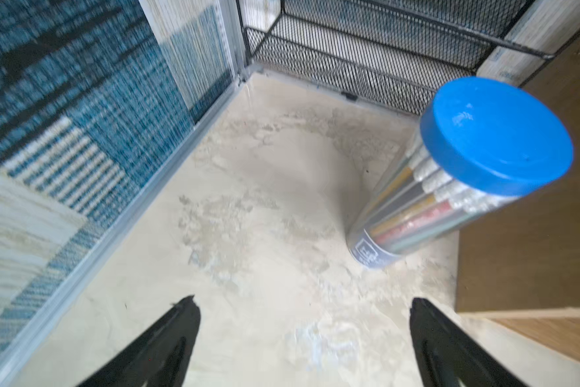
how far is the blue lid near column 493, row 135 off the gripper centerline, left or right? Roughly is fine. Estimate: 9 centimeters right.
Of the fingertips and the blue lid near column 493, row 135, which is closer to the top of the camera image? The blue lid near column 493, row 135 is closer to the top edge than the fingertips.
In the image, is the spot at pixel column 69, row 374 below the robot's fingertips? Yes.
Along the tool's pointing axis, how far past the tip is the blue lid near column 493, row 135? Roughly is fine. Approx. 5 centimeters.
